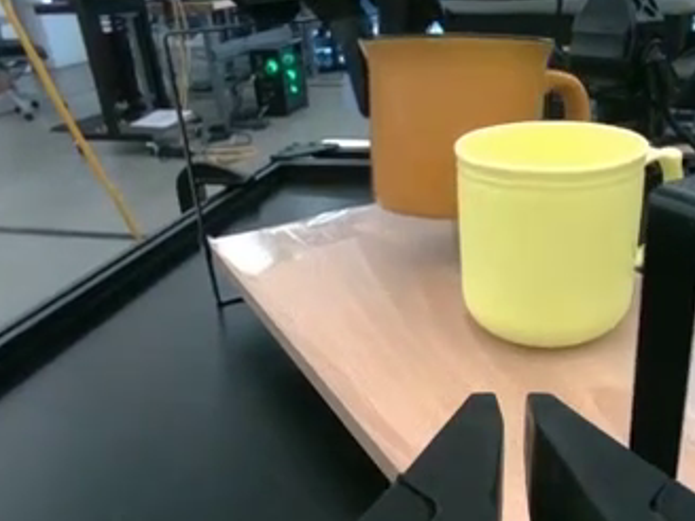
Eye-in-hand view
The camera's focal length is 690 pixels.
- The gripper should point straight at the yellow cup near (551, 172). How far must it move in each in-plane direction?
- The planar move that aligns the end effector with the yellow cup is 3.0 centimeters to the right and 1.3 centimeters up.
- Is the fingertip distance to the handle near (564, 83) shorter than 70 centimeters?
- Yep
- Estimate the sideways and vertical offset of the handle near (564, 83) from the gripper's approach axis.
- In the tool frame, pointing the fingers straight at the handle near (564, 83) calls for a shift of 5.4 centimeters to the right and 4.3 centimeters up.
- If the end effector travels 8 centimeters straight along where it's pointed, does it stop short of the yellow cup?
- Yep
